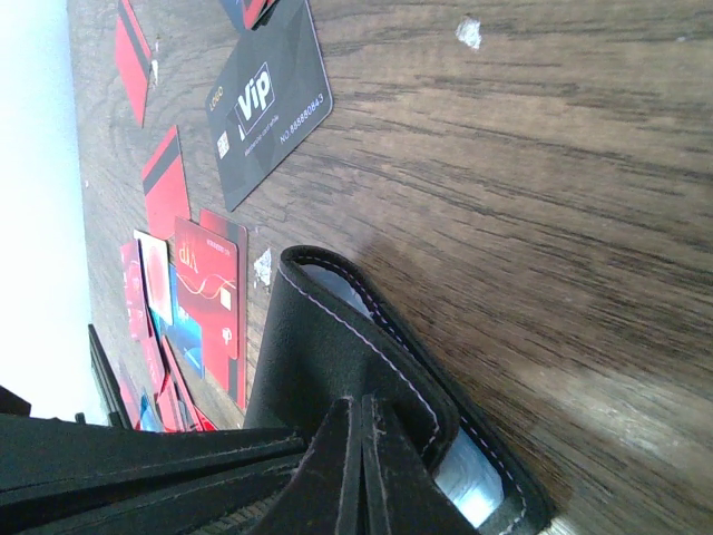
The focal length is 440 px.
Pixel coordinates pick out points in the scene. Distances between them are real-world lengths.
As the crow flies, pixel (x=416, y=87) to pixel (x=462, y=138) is 2 cm.
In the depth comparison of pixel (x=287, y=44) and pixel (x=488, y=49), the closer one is pixel (x=488, y=49).
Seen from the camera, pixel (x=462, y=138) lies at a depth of 9 cm.
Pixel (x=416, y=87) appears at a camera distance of 10 cm.
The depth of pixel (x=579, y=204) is 7 cm.
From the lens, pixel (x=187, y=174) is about 23 cm away.
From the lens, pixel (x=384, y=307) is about 11 cm away.
